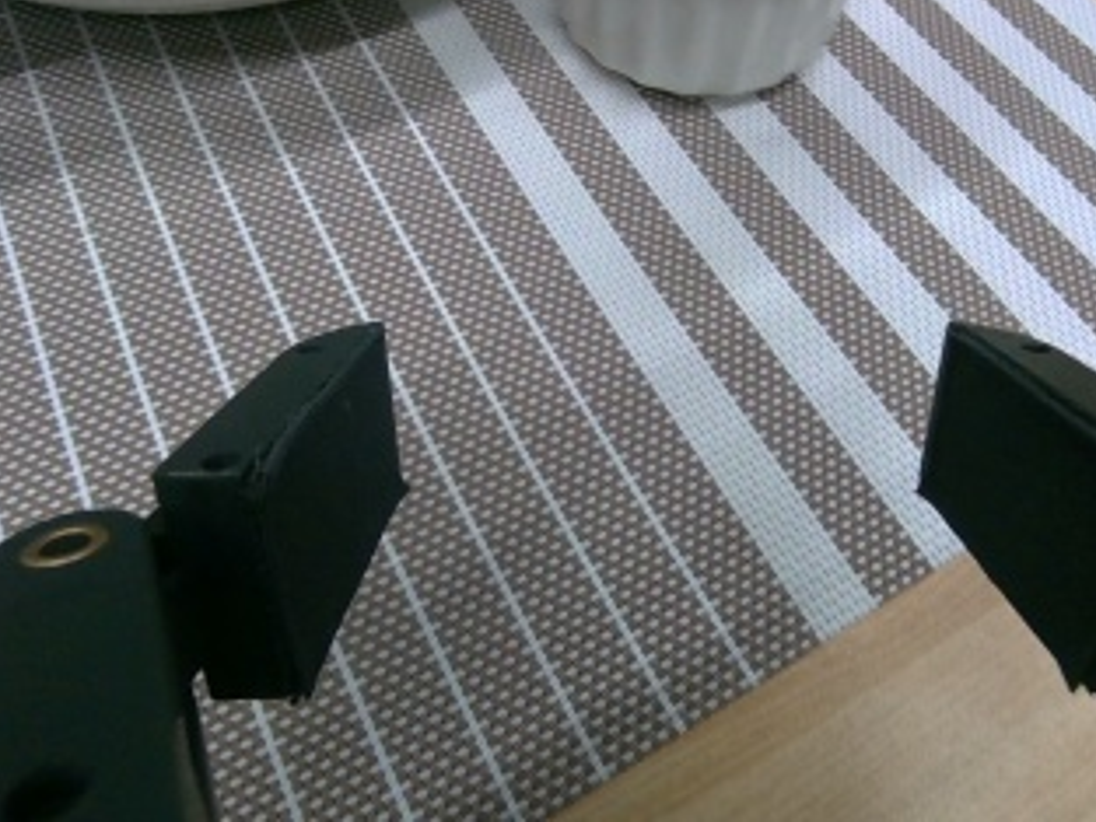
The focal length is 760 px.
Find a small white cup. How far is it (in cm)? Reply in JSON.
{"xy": [702, 40], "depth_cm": 14.8}
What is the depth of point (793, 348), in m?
0.137
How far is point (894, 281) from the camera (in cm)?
14.5
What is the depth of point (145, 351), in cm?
13.0
